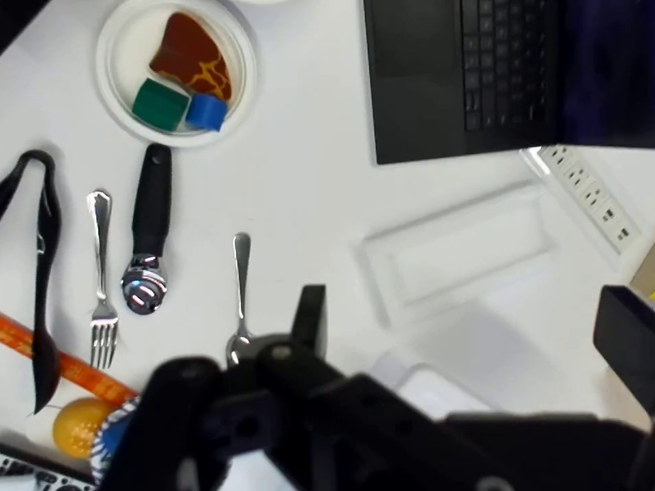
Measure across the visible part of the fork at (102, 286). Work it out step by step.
Real size ~ 20.2 cm
Opposite edges: (101, 189), (104, 368)
Apparent size = sqrt((104 - 101)**2 + (368 - 189)**2) = 179 px
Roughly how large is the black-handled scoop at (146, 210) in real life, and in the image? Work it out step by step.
Real size ~ 18.3 cm
Opposite edges: (142, 314), (150, 145)
Apparent size = sqrt((150 - 142)**2 + (314 - 145)**2) = 169 px
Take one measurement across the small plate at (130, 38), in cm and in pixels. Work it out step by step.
Real size ~ 15.3 cm
Opposite edges: (96, 73), (256, 73)
Apparent size = 256 - 96 = 160 px
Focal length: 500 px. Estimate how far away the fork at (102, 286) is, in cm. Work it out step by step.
Depth = focal length * real size / apparent size = 500 * 20.2 / 179 = 56.4 cm
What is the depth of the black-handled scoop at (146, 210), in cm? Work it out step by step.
Depth = focal length * real size / apparent size = 500 * 18.3 / 169 = 54.1 cm
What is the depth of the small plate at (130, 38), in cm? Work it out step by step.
Depth = focal length * real size / apparent size = 500 * 15.3 / 160 = 47.8 cm
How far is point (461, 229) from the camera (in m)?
0.621
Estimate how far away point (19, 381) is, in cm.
55.1
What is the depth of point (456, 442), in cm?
7.8
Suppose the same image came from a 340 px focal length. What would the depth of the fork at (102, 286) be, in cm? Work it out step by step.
Depth = focal length * real size / apparent size = 340 * 20.2 / 179 = 38.4 cm
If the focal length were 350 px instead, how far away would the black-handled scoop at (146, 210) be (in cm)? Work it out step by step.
Depth = focal length * real size / apparent size = 350 * 18.3 / 169 = 37.9 cm
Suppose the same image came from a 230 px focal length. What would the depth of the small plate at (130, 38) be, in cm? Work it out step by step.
Depth = focal length * real size / apparent size = 230 * 15.3 / 160 = 22.0 cm
